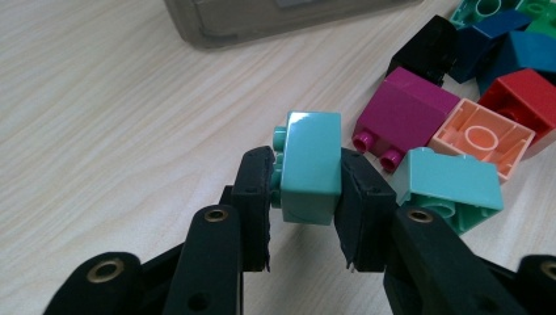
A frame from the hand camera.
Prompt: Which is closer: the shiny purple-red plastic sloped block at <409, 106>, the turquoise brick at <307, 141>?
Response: turquoise brick

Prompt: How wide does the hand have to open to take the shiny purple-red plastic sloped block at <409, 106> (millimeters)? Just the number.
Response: 31

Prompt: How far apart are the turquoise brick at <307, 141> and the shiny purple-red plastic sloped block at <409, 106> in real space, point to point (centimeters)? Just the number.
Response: 5.7

